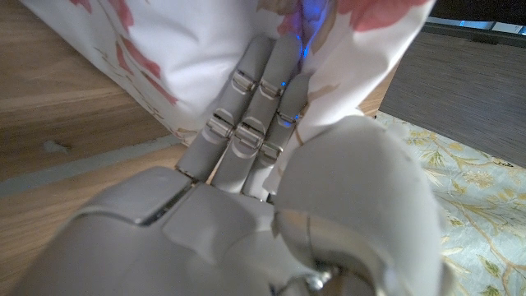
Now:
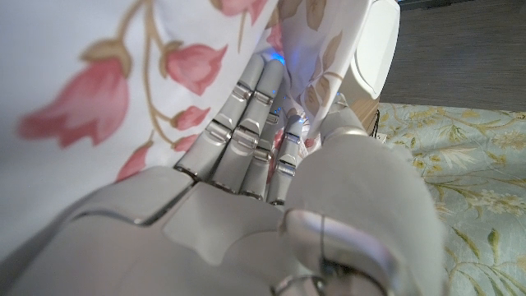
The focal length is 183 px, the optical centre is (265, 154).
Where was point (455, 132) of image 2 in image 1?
[436, 158]
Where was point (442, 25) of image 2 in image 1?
[481, 63]
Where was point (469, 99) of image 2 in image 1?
[480, 144]
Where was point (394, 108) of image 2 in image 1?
[394, 121]
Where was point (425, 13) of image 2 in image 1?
[468, 45]
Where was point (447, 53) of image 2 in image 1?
[476, 92]
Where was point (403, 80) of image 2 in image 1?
[424, 105]
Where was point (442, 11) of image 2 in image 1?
[486, 49]
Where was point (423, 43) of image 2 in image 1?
[456, 75]
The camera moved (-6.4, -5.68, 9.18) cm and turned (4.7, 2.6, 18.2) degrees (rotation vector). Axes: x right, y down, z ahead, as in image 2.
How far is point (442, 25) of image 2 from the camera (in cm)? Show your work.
Match in image 1: (481, 63)
Lens distortion: small, but non-square pixels can throw off triangulation
Estimated depth ~ 129.2 cm
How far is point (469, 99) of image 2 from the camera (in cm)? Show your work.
Match in image 1: (480, 144)
Lens distortion: small
Without the rotation = (480, 144) rotated by (-4.7, -2.6, -18.2) degrees = (448, 98)
Shift in x = 448 - 469 = -21 px
Pixels from centre = 448 - 265 = 183 px
Depth = (focal length * move right - pixels from centre * move ahead) / shift = (183 * (-6.4) - 183 * 9.18) / (-21) = (-1171.2 - 1679.94) / (-21) = -2851.14 / (-21) = 135.8 cm
